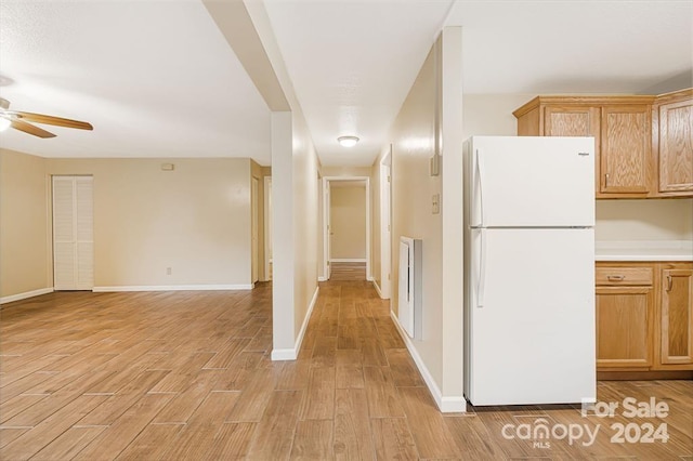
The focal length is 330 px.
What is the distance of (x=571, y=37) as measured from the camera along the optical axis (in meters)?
2.14

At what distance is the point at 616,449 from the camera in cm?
172

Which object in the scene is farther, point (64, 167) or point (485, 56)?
point (64, 167)

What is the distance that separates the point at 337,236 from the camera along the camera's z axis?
1027 cm

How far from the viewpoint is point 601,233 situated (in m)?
2.94

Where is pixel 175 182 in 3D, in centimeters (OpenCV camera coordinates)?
(-309, -87, 599)

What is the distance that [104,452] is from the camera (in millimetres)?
1715

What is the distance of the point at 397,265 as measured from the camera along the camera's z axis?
363 cm

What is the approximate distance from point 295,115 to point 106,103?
1.94m

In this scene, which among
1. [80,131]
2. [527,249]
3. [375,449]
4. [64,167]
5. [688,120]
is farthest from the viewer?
[64,167]

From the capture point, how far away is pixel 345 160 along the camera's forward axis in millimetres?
6375

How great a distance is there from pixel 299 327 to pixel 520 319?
6.61 ft

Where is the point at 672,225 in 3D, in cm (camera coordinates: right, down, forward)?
(289, -4, 293)

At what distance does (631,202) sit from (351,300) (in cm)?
359

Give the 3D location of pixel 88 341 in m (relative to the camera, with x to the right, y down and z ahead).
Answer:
(-2.65, 1.14, 3.39)

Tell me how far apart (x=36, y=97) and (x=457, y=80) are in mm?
3802

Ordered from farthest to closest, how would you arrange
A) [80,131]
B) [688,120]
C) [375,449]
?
1. [80,131]
2. [688,120]
3. [375,449]

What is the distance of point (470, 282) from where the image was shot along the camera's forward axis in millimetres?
2092

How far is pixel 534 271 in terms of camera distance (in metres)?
2.05

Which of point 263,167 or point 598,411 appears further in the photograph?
point 263,167

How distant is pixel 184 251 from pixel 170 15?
481cm

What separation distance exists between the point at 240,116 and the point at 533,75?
2.95 metres
